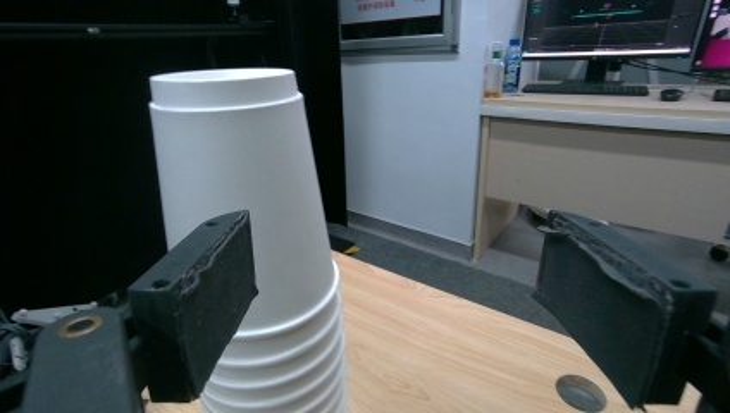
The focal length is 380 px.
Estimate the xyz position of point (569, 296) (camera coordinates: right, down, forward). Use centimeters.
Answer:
(4.7, 2.1, 8.6)

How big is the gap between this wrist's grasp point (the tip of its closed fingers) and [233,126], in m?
0.074

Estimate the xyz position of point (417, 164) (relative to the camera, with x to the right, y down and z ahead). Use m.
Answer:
(0.251, -0.198, 1.775)

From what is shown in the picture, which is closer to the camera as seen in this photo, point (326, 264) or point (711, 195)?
point (326, 264)

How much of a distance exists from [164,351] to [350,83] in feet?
6.181

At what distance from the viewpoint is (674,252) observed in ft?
5.498

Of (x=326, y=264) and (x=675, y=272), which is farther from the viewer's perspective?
(x=326, y=264)

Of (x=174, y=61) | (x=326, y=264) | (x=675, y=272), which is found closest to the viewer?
(x=675, y=272)

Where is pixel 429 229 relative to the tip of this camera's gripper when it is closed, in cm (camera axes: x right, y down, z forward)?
(31.8, 11.2, 176.7)

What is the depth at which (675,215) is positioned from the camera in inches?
48.16

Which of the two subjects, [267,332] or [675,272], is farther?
[267,332]

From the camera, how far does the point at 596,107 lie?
1.259m

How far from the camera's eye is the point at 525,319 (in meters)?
1.400

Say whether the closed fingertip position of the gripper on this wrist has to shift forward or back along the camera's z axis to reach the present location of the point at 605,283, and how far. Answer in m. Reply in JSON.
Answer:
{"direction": "back", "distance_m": 0.038}

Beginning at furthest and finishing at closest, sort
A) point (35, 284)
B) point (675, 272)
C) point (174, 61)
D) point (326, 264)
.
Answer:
1. point (174, 61)
2. point (35, 284)
3. point (326, 264)
4. point (675, 272)

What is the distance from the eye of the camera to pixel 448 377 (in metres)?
0.441

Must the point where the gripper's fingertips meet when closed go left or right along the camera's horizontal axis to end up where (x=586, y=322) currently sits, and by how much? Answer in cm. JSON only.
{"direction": "right", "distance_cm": 3.9}

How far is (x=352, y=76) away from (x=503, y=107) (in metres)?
0.755

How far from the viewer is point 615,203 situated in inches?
52.10

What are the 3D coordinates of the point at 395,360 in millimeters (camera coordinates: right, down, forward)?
(39, 194, 469)

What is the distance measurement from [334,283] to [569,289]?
0.427 feet

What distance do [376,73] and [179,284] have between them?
1779 millimetres

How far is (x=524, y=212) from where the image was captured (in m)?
2.180

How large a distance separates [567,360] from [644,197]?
1.092m

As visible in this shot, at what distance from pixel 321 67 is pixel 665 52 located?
1309 millimetres

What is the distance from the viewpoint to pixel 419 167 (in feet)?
5.827

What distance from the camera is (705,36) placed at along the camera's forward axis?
133.5 cm
